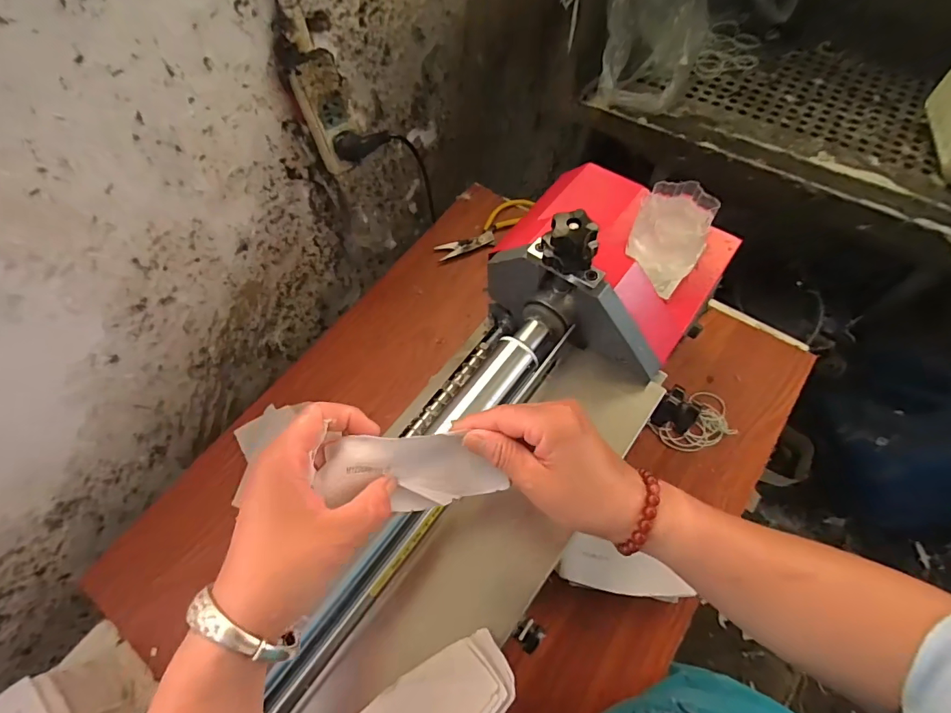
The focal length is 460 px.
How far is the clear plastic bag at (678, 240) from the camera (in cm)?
48.6
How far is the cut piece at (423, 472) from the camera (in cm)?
30.3
